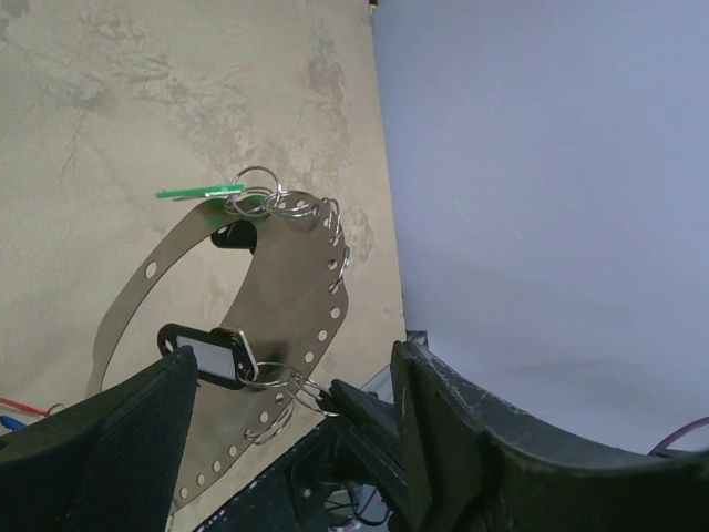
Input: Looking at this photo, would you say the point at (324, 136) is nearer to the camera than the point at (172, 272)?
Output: no
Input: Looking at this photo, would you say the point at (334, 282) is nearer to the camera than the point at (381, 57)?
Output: yes
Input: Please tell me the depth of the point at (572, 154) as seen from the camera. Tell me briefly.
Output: About 658 millimetres from the camera.
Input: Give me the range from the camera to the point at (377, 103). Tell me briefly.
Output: The depth is 711 millimetres.
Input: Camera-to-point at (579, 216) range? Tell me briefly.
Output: 667 millimetres, roughly.
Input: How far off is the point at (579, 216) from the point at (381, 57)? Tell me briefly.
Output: Straight line: 386 millimetres.
